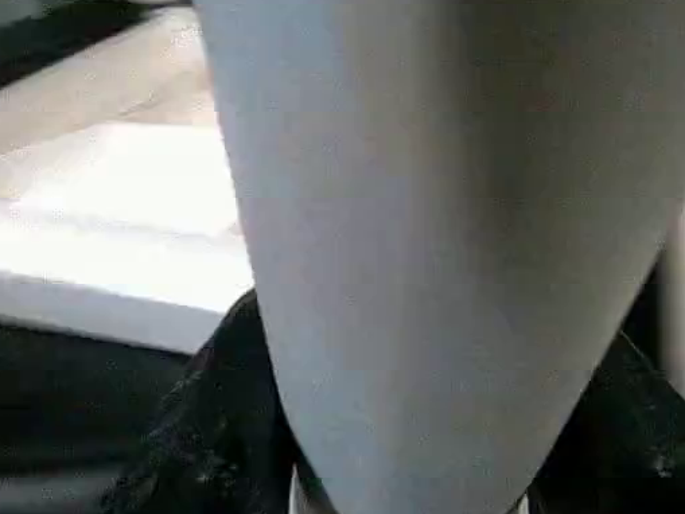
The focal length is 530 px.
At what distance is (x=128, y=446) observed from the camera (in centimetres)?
23.8

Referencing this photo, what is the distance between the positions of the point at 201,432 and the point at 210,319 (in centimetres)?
18.8

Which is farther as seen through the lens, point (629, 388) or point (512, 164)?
point (629, 388)

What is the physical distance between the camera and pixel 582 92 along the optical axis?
0.124 ft

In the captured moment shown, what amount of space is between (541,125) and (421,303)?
20 mm

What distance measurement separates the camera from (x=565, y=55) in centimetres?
3.6

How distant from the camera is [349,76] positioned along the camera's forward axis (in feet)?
0.131

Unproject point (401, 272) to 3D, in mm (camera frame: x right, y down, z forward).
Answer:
(5, 1, 49)

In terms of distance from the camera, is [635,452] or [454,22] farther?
[635,452]

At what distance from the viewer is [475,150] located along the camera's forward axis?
0.041 m

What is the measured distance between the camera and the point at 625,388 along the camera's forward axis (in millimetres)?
71

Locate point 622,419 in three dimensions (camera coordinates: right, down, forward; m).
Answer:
(0.036, 0.021, 0.068)

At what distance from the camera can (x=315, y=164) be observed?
0.046 metres

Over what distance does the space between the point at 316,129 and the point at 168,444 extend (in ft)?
0.141

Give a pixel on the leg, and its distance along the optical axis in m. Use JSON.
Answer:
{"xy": [460, 189], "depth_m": 0.043}

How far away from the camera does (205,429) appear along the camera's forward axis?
2.62 inches

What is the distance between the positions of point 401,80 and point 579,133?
14 mm
